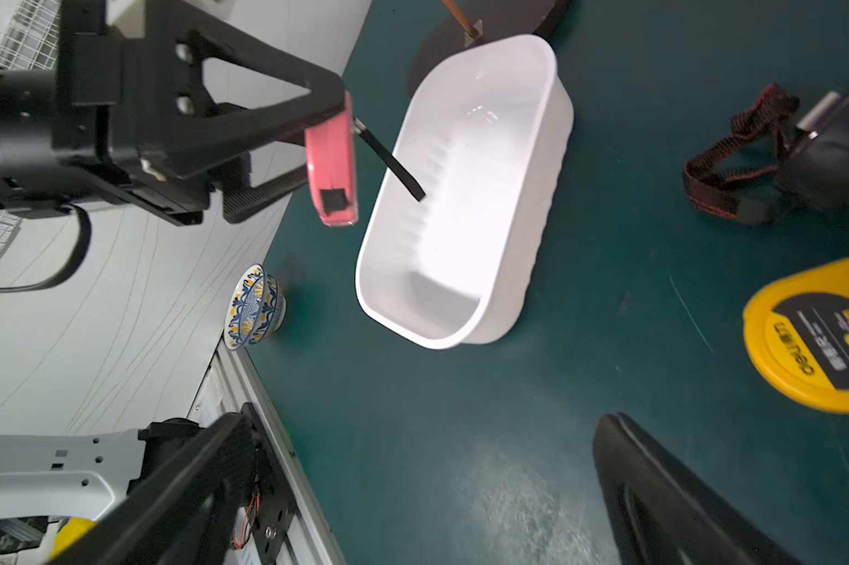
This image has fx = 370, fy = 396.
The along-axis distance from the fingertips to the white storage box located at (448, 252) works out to 261 millimeters.
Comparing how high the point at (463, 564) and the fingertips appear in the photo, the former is lower.
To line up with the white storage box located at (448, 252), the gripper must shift right.
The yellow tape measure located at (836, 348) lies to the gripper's right.
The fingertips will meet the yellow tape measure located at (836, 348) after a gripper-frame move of 187 millimeters right, 29 millimeters down and 63 millimeters forward.
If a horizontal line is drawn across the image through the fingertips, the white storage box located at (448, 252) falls above it.
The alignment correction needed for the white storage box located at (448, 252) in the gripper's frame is 35 millimeters right and 96 millimeters down.
